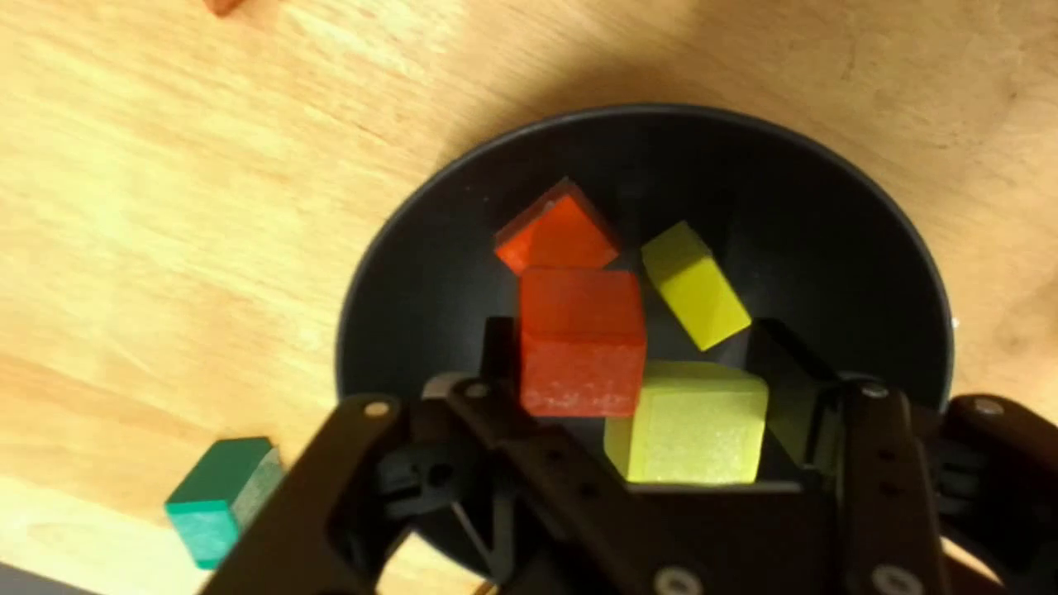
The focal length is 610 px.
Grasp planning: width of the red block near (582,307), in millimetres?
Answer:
30 millimetres.
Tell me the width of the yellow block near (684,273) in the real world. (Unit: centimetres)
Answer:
1.8 centimetres.
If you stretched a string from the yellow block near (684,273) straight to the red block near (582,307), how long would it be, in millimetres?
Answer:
47 millimetres.
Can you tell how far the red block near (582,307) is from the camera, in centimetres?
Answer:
15.1 centimetres.
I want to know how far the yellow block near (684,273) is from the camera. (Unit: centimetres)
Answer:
18.3 centimetres.
